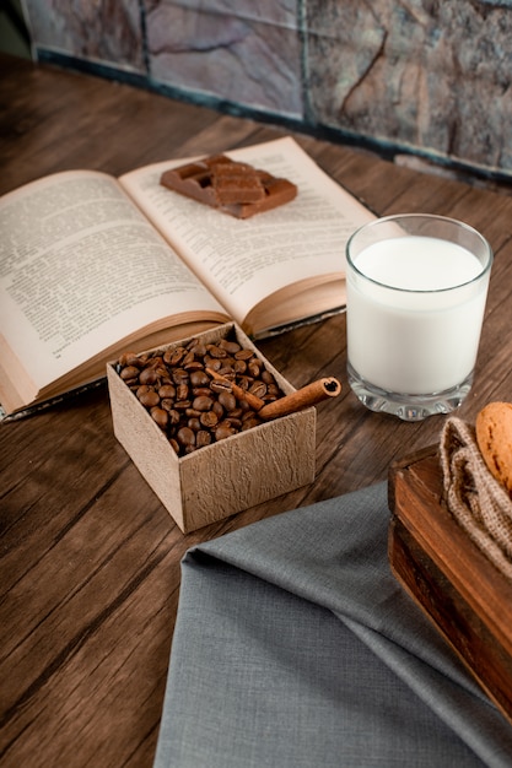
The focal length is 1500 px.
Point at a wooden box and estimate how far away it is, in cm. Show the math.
Location: (215, 463)
Edge pixels: (119, 441), (313, 468)
Span in pixels = sqrt((313 - 119)^2 + (468 - 441)^2) = 196 px
Actual span ≈ 9.8 cm
Depth = focal length * actual span / span in pixels = 1500 * 9.8 / 196 = 75.0 cm
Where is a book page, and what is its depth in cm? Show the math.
Location: (259, 236)
Edge pixels: (146, 214), (370, 218)
Span in pixels = sqrt((370 - 146)^2 + (218 - 214)^2) = 224 px
Actual span ≈ 13.8 cm
Depth = focal length * actual span / span in pixels = 1500 * 13.8 / 224 = 92.4 cm
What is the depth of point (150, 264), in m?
0.880
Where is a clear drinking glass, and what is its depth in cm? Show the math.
Location: (415, 312)
Edge pixels: (405, 420), (422, 216)
Span in pixels = sqrt((422 - 405)^2 + (420 - 216)^2) = 205 px
Actual span ≈ 10.7 cm
Depth = focal length * actual span / span in pixels = 1500 * 10.7 / 205 = 78.3 cm
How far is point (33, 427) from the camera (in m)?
0.825
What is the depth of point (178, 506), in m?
0.744
